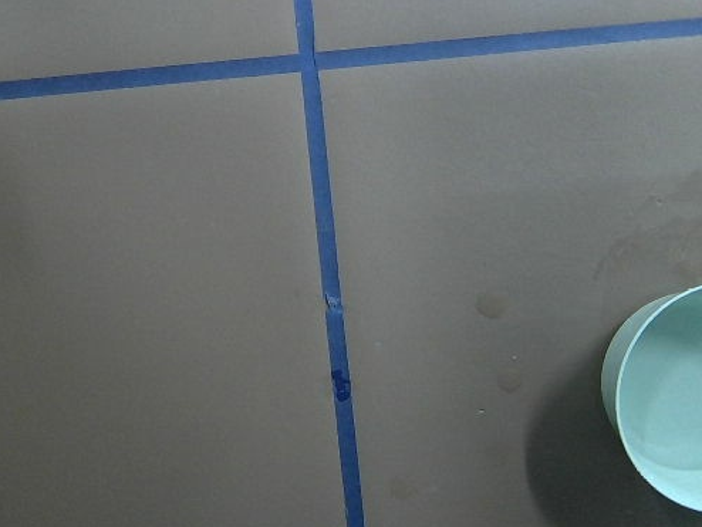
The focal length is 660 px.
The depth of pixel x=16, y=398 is 359 mm.
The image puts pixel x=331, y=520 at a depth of 373 mm.
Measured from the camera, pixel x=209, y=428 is 366 mm away.
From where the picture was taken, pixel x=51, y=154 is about 355 mm away.
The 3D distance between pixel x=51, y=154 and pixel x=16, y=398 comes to 135 mm.
